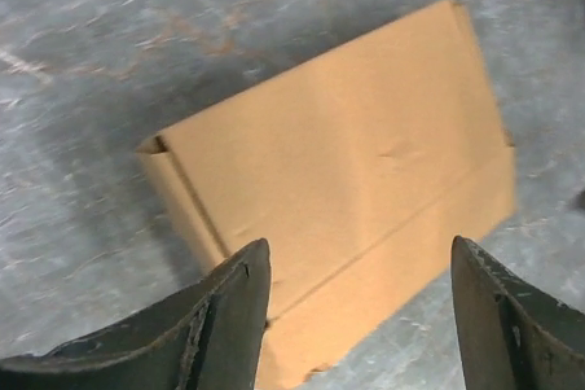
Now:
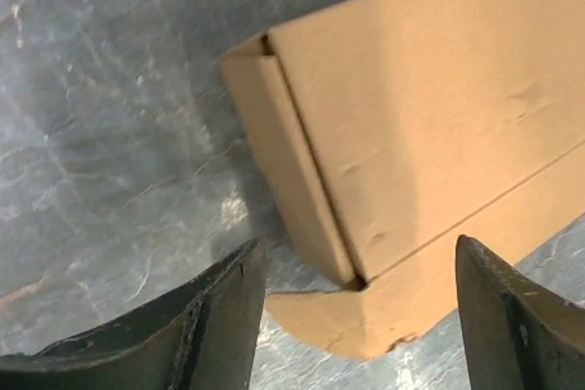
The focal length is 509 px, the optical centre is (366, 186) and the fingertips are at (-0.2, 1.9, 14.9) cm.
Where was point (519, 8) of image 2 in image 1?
[380, 83]
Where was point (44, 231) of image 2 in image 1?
out of view
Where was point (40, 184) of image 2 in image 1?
out of view
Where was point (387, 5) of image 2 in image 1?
[262, 97]
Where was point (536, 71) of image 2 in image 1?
[402, 132]
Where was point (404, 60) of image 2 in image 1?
[280, 139]
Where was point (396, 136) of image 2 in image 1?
[280, 200]
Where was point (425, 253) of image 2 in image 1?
[321, 292]
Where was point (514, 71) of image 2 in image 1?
[381, 134]
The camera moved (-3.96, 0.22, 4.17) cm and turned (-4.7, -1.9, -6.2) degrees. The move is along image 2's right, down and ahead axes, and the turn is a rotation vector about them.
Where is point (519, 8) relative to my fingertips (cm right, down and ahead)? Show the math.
Same point in image 1: (380, 83)
Lens distortion: small
Without the rotation = (380, 83) rotated by (4.7, 1.9, 6.2) degrees = (411, 42)
Parallax in x = 411 − 519 = -108 px
Pixels from centre = 411 − 366 = 45 px
Depth = (focal length × move right − pixels from centre × move ahead) ÷ parallax = (509 × (-3.96) − 45 × 4.17) ÷ (-108) = (-2015.64 − 187.65) ÷ (-108) = -2203.29 ÷ (-108) = 20.4 cm
Right of the camera = (x − centre x) × depth ÷ focal length = (519 − 366) × 20.4 ÷ 509 = 6.1 cm
Down from the camera = (y − centre y) × depth ÷ focal length = (8 − 186) × 20.4 ÷ 509 = -7.1 cm
Offset = (right, down, depth) − fingertips = (6.1, -7.1, 20.4) − (-0.2, 1.9, 14.9) = (6.3, -9.0, 5.5) cm
Would the fingertips close on that exact spot? no
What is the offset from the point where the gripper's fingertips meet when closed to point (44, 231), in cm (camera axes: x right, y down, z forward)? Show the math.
Same point in image 1: out of view, so can't triangulate
Depth ≈ 17.3 cm
Right of the camera ≈ -11.1 cm
Down from the camera ≈ 1.5 cm
Offset = (right, down, depth) − fingertips = (-11.1, 1.5, 17.3) − (-0.2, 1.9, 14.9) = (-10.9, -0.4, 2.4) cm
Would the fingertips close on that exact spot? no
